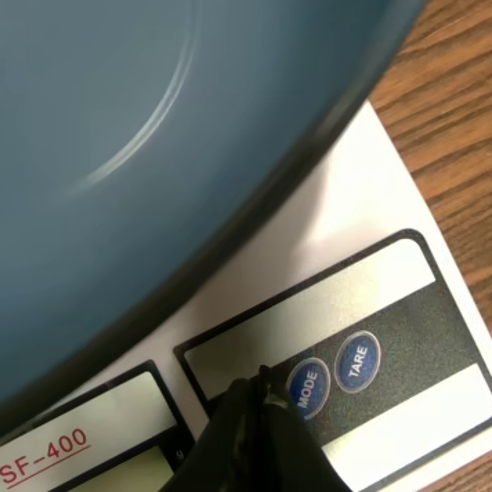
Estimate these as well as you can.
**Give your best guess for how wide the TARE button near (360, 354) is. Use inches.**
Roughly 0.4 in.

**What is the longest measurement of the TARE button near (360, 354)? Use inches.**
Roughly 0.6 in.

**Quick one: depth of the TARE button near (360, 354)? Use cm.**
Roughly 11.3 cm.

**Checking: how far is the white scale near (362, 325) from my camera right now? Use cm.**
Roughly 11.3 cm.

